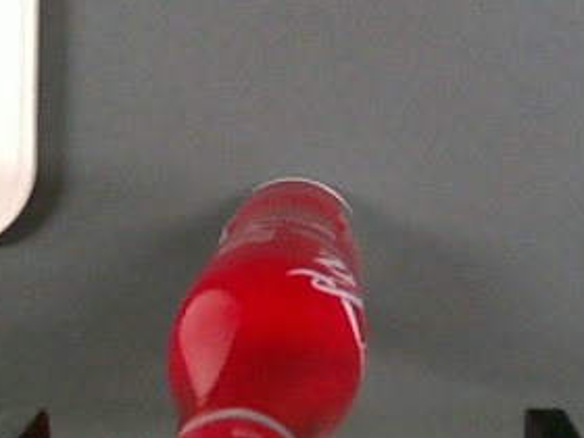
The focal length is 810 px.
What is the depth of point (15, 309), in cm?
31.9
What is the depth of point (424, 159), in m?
0.311
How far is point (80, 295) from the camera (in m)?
0.318
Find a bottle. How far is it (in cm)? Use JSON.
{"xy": [265, 355], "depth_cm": 17.7}
